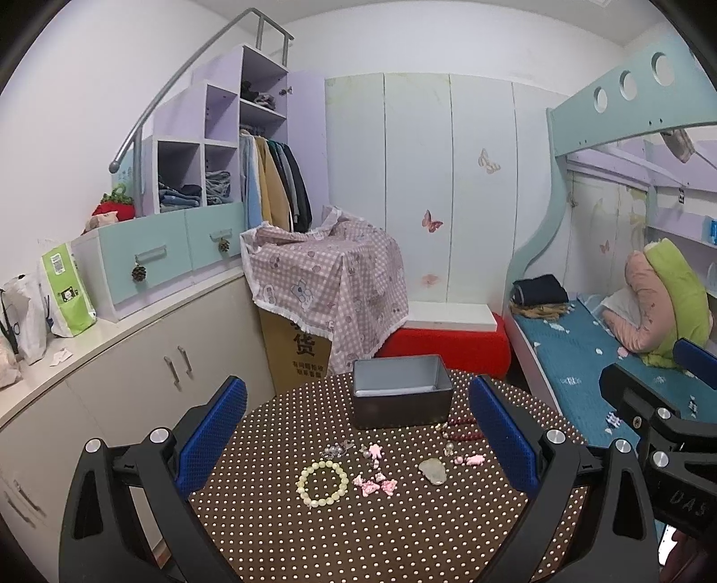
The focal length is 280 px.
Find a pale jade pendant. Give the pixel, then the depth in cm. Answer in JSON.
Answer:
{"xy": [434, 472], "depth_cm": 29.4}

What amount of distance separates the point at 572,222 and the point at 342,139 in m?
1.545

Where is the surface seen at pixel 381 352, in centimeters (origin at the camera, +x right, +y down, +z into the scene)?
(12.3, 29.1, 153.9)

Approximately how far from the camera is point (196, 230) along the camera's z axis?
93.1 centimetres

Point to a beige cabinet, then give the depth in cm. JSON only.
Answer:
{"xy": [135, 359], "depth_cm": 59.4}

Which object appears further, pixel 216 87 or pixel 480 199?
pixel 480 199

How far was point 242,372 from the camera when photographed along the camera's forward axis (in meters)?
1.118

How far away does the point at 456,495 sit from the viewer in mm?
259

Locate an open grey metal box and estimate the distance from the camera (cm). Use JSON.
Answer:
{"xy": [401, 395], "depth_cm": 36.2}

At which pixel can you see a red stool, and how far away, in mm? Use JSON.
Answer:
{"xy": [448, 345], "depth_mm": 1438}

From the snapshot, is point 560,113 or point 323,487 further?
point 560,113

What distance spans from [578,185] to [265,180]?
6.046ft

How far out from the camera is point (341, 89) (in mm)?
1391

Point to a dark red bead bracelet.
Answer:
[462,428]

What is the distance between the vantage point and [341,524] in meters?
0.237

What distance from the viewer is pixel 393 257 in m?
1.504

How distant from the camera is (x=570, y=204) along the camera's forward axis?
1.283m

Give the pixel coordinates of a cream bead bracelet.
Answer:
(323, 483)

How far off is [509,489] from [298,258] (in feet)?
3.224

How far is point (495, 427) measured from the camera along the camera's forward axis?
3.24 inches

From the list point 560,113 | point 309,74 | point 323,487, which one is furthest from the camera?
point 309,74

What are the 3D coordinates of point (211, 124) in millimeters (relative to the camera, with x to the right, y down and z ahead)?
(-767, -914, 1071)

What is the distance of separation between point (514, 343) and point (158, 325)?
64.24 inches
